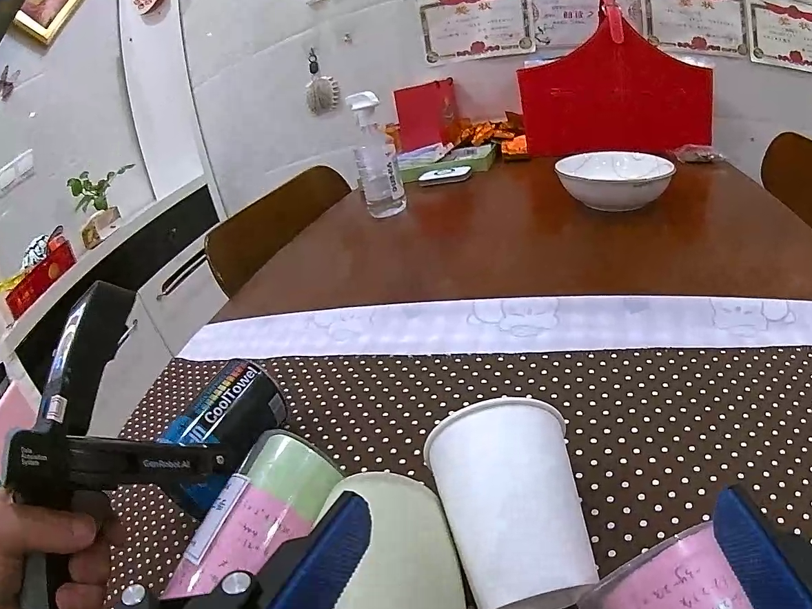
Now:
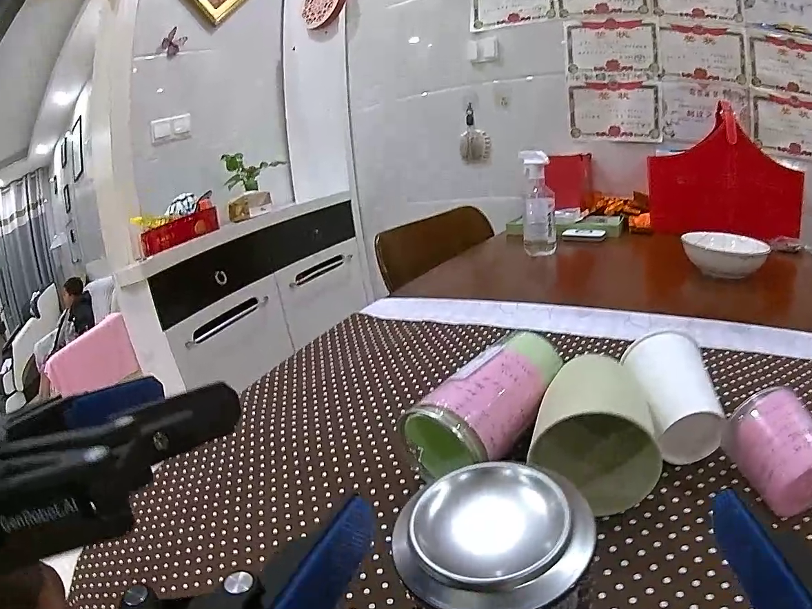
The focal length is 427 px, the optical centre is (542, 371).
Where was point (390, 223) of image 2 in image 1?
[247, 199]
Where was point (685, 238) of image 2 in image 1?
[562, 167]
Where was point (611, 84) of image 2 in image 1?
out of view
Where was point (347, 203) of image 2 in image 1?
[203, 189]
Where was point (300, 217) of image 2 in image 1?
[151, 223]
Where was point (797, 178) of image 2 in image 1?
[703, 76]
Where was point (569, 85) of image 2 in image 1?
[419, 6]
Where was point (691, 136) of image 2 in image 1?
[569, 40]
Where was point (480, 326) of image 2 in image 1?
[288, 357]
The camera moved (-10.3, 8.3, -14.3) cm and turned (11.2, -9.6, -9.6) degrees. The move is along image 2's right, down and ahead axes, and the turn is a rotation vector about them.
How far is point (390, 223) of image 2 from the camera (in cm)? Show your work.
Match in image 1: (247, 199)
Lens distortion: too large to triangulate
Depth by eye ~ 145.9 cm
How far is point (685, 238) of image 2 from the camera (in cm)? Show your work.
Match in image 1: (562, 167)
Lens distortion: too large to triangulate
Depth by eye ~ 73.3 cm
